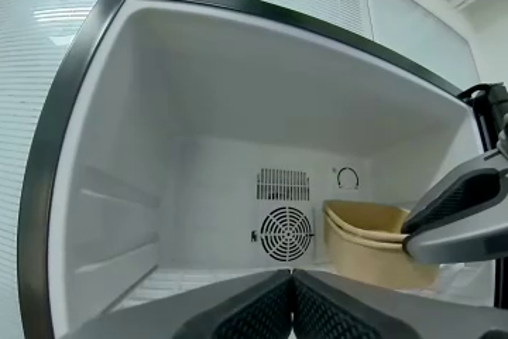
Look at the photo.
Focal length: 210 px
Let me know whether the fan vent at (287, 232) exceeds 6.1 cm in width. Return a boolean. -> True
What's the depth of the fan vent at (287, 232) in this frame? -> Around 0.314 m.
